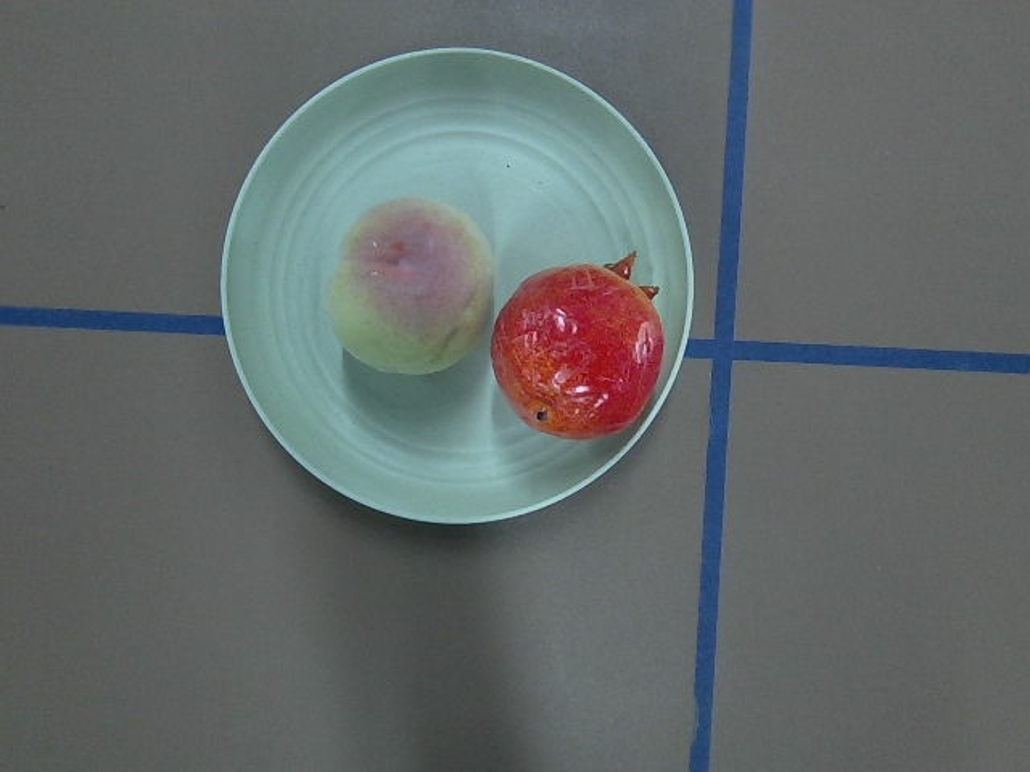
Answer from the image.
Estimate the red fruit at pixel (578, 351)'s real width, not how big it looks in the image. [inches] Approximately 2.9 in.
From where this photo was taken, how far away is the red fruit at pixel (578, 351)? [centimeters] I'd estimate 30.2 cm.
